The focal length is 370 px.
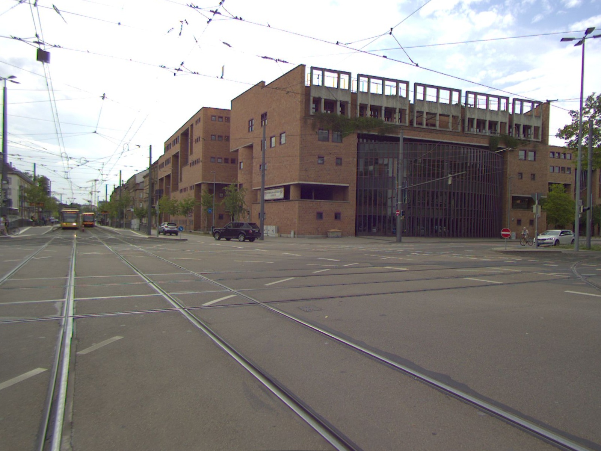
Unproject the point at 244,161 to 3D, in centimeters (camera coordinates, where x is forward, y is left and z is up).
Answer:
(5740, 867, 951)

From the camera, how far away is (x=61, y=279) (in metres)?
9.05

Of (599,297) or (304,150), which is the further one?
(304,150)

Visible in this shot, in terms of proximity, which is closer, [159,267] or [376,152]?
[159,267]

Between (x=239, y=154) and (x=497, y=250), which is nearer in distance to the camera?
(x=497, y=250)

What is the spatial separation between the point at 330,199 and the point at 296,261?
1278 inches

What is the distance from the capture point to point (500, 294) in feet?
27.6

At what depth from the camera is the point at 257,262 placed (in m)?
13.6

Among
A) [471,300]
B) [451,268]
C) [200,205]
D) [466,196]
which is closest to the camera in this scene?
[471,300]

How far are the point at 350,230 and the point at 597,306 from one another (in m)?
40.0

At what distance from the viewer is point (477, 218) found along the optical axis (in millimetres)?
50501

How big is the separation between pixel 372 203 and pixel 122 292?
41822mm

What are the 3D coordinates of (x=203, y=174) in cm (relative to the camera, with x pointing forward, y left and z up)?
(6555, 1724, 865)

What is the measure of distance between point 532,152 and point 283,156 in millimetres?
38365

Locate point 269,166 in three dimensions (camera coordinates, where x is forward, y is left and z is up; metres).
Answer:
(50.16, 4.18, 7.71)

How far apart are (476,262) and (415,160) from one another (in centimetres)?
3351

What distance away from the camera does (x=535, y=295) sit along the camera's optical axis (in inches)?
328

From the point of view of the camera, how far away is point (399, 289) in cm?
872

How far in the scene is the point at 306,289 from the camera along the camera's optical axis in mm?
8439

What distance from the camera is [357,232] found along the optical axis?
4785cm

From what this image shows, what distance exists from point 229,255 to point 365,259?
5976 mm

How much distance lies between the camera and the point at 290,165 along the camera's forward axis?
46.0m

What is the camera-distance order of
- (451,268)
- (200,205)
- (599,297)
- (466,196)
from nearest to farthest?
(599,297) → (451,268) → (466,196) → (200,205)
